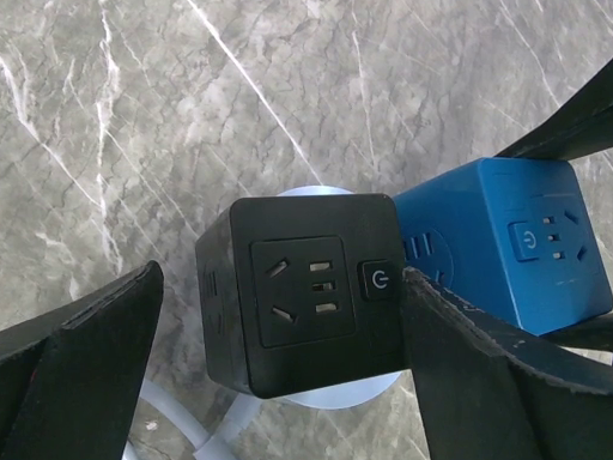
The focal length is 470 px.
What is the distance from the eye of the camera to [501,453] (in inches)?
3.06

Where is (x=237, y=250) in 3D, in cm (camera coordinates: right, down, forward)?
(-2.0, 0.6, 13.6)

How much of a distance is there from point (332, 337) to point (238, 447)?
99 millimetres

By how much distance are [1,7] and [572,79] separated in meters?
0.395

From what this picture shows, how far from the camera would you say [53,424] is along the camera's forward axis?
0.085 meters

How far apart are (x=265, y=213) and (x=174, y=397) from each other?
0.349 feet

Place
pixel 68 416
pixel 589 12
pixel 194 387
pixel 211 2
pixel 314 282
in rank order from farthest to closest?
pixel 589 12
pixel 211 2
pixel 194 387
pixel 314 282
pixel 68 416

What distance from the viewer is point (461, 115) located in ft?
1.031

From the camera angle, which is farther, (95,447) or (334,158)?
(334,158)

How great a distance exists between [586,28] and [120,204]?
1.363 feet

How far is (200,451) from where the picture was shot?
193mm

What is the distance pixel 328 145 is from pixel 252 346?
15.8 centimetres

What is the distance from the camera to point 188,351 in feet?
0.682

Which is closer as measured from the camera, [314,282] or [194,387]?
[314,282]

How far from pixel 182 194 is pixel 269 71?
0.293 feet

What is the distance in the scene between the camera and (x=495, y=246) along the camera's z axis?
14.6cm

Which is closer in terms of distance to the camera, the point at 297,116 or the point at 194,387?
the point at 194,387

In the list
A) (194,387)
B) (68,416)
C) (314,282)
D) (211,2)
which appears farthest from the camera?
(211,2)

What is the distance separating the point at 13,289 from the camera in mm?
186

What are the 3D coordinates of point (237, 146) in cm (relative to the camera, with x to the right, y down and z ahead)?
(-3.5, -4.3, 24.1)

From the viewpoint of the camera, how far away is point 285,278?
140 mm

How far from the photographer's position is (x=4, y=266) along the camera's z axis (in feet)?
0.610

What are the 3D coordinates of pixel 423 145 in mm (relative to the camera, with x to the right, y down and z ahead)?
(73, -53, 294)
